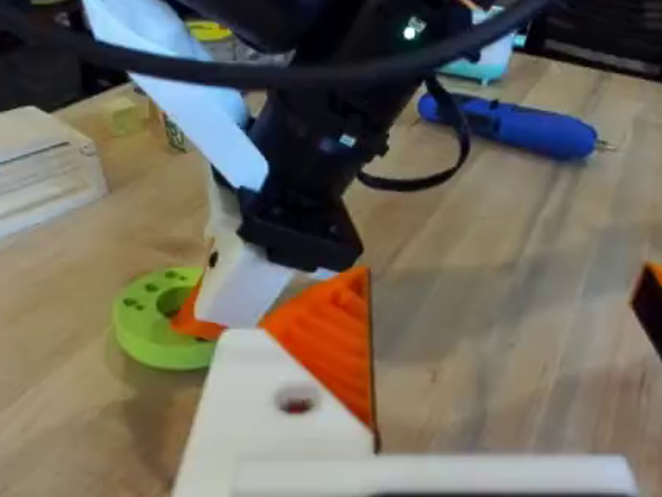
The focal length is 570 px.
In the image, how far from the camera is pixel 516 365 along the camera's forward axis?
1.229ft

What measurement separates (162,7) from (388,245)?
0.290 metres

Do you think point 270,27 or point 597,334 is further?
point 597,334

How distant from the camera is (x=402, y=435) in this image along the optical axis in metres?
0.330

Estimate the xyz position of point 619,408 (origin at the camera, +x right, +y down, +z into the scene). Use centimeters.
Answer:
(18.3, 10.2, 34.5)

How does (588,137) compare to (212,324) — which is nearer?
(212,324)

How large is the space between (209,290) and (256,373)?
6.66 inches

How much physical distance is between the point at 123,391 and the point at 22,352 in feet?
0.257

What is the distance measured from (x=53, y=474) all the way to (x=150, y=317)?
0.101m

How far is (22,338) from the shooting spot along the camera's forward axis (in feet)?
1.276

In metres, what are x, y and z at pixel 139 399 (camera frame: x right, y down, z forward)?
(-0.115, 0.091, 0.349)

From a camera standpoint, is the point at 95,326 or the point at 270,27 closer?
the point at 270,27

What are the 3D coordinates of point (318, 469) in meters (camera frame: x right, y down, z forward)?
(-0.002, 0.039, 0.101)

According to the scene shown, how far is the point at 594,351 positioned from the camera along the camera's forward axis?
384 mm

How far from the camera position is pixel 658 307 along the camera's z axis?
0.157m

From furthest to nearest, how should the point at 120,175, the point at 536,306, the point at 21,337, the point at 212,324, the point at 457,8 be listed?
the point at 120,175 → the point at 536,306 → the point at 21,337 → the point at 212,324 → the point at 457,8

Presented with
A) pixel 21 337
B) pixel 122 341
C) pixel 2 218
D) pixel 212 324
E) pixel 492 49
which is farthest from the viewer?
pixel 492 49

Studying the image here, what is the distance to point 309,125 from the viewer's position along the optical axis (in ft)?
0.844

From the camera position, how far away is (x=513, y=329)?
1.319ft

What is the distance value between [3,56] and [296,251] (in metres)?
3.639

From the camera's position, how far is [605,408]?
0.345m

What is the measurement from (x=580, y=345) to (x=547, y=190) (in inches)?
8.60

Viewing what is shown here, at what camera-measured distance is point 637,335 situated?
39.7cm
